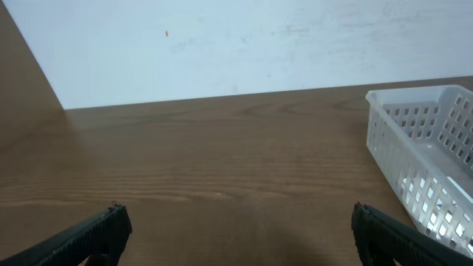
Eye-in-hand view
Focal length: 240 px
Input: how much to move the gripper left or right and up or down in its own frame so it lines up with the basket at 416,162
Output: 7.1 inches right, 2.3 inches down
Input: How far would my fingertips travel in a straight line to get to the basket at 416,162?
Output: 9.1 inches
